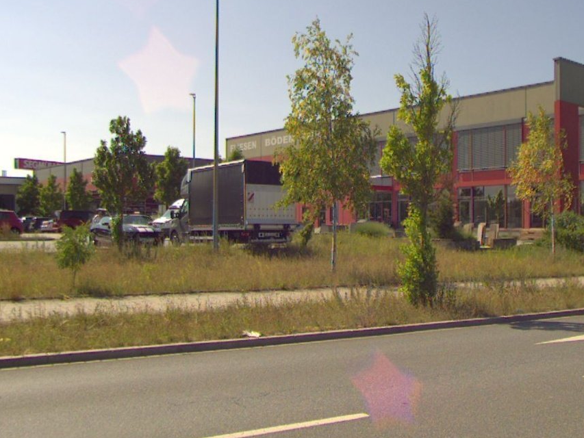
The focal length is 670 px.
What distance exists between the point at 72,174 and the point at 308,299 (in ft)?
198

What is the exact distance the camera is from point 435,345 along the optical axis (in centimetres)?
882

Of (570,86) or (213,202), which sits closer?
(213,202)

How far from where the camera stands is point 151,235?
2483 centimetres

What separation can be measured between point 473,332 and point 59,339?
5971 mm

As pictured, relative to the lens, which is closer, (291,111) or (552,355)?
(552,355)

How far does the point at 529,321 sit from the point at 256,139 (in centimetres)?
6682

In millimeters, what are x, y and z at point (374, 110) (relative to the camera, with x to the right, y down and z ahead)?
(7717, -9752, 63013)

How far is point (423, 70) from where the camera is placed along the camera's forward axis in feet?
42.9

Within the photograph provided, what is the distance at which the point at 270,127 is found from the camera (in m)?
75.2

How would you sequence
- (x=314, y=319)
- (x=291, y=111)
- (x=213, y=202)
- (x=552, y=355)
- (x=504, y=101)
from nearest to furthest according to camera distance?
(x=552, y=355)
(x=314, y=319)
(x=291, y=111)
(x=213, y=202)
(x=504, y=101)

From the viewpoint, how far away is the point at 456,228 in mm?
36081

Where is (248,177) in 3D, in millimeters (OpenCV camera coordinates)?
(-1642, -1491, 25307)

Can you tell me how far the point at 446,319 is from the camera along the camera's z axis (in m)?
11.3

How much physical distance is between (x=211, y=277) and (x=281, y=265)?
2.58 m

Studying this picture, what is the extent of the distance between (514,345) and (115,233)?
16664 mm

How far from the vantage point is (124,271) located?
15.6 meters

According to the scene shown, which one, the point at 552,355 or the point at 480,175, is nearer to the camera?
the point at 552,355

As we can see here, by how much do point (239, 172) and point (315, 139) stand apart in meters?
5.78

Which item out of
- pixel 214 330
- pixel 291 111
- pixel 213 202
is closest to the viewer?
pixel 214 330

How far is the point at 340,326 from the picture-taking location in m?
10.1

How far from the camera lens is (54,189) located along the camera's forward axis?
73099 mm

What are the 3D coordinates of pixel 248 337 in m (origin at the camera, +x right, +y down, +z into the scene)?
(-0.60, 1.56, 9.25)
